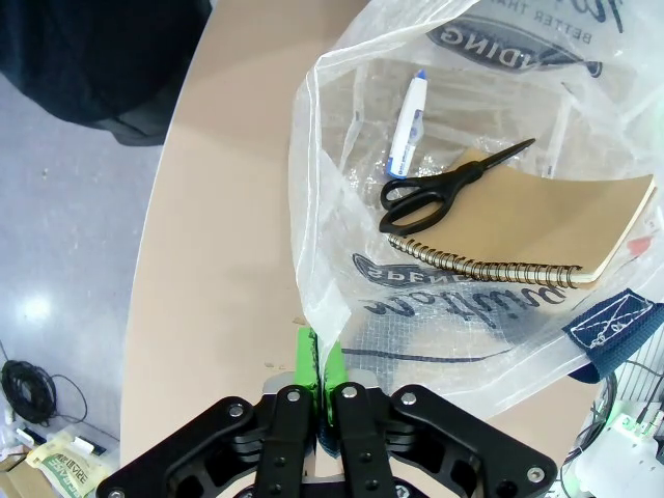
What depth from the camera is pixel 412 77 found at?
0.34m

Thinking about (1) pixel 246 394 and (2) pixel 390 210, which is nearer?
(2) pixel 390 210

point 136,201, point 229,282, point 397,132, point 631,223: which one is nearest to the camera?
point 631,223

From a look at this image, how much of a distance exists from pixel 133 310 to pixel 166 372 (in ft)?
0.27

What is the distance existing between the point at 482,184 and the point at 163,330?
0.37 metres

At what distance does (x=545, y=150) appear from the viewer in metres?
0.35

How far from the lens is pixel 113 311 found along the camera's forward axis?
1.31 m

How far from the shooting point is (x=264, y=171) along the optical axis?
37.2 centimetres

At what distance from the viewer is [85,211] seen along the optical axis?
127.8 cm

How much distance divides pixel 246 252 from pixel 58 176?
141.8 cm

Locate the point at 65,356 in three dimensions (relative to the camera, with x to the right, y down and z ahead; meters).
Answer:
(-1.179, 0.454, 1.336)

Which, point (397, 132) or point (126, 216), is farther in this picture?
point (126, 216)

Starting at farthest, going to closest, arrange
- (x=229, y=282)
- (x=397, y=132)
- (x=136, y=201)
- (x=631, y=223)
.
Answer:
(x=136, y=201)
(x=229, y=282)
(x=397, y=132)
(x=631, y=223)

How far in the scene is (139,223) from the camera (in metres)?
1.28

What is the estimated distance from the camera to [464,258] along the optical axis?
26.5 centimetres

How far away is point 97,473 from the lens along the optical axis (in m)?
1.19

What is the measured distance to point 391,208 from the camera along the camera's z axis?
0.34m

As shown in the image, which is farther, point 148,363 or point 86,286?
point 86,286

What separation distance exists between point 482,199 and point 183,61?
15.63 inches

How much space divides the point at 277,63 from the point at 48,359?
1.73 m

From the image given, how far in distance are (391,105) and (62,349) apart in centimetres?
169.0

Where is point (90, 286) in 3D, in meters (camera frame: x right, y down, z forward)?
(-0.972, 0.132, 1.304)

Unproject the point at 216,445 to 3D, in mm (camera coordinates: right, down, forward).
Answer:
(-31, 51, 88)
